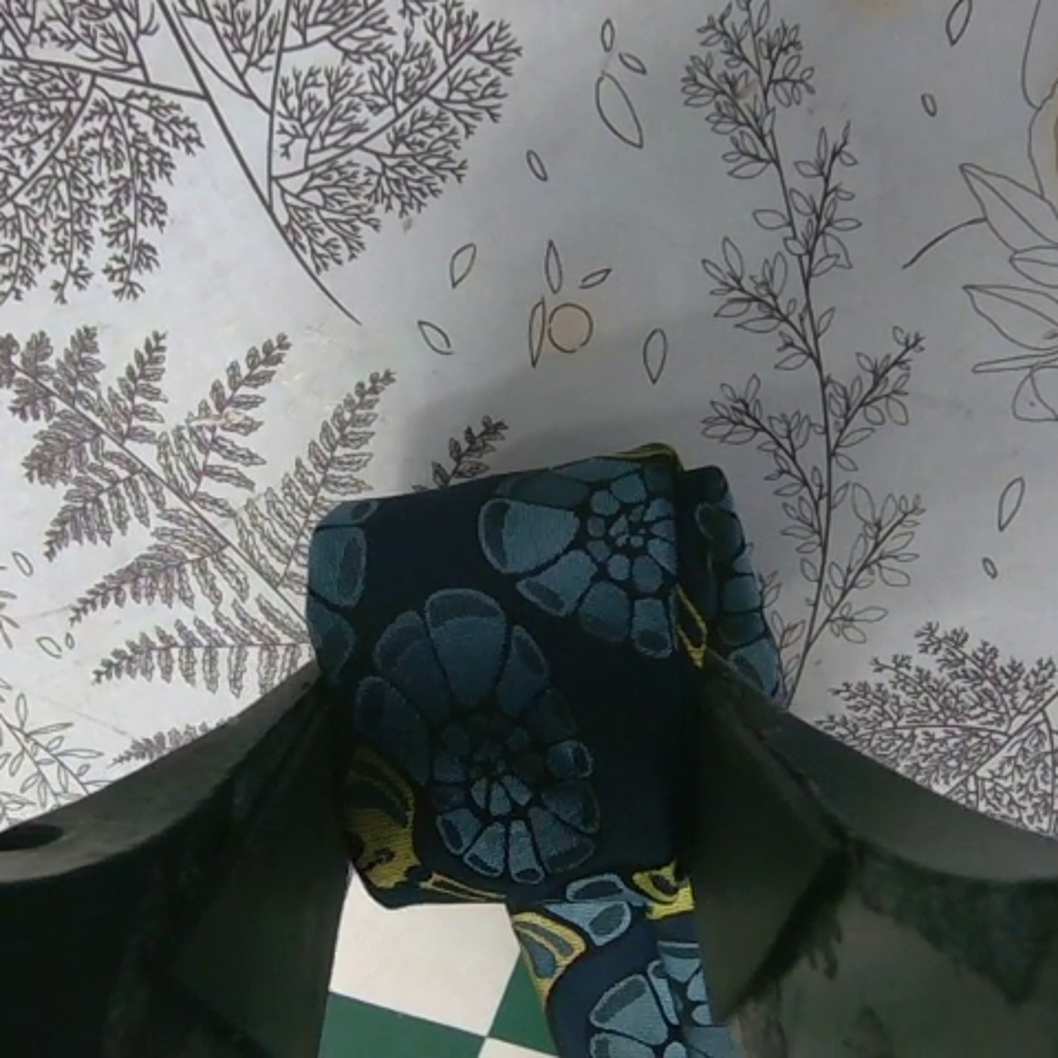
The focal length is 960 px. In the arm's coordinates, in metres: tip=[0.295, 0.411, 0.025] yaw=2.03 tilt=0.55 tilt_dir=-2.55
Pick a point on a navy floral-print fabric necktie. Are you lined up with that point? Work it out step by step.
Navy floral-print fabric necktie: at (527, 596)
Going straight down, the gripper lands at: (515, 656)
Gap right in the image: about 0.004 m
Gap up in the image: about 0.020 m
Image right, in the arm's axes = (cos(yaw), sin(yaw)) = (cos(2.03), sin(2.03)) = (-0.443, 0.896)
Image up, in the arm's axes = (-sin(yaw), cos(yaw)) = (-0.896, -0.443)
Move = gap right * image right + gap up * image up = 0.004 * (-0.443, 0.896) + 0.020 * (-0.896, -0.443) = (-0.020, -0.005) m
Target = tip + move = (0.295, 0.411) + (-0.020, -0.005) = (0.275, 0.406) m
Distance to move = sqrt((-0.020)^2 + (-0.005)^2) = 0.021 m
Lined up (within 0.02 m)? 0.021 >= 0.02, so no
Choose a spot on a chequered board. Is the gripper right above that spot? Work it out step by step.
Chequered board: at (430, 986)
Going straight down, the gripper lands at: (515, 656)
Gap right in the image: about -0.019 m
Gap up in the image: about -0.086 m
Image right, in the arm's axes = (cos(yaw), sin(yaw)) = (cos(2.03), sin(2.03)) = (-0.443, 0.896)
Image up, in the arm's axes = (-sin(yaw), cos(yaw)) = (-0.896, -0.443)
Move = gap right * image right + gap up * image up = -0.019 * (-0.443, 0.896) + (-0.086) * (-0.896, -0.443) = (0.085, 0.021) m
Target = tip + move = (0.295, 0.411) + (0.085, 0.021) = (0.380, 0.432) m
Distance to move = sqrt(0.085^2 + 0.021^2) = 0.088 m
Lined up (within 0.02 m)? 0.088 >= 0.02, so no
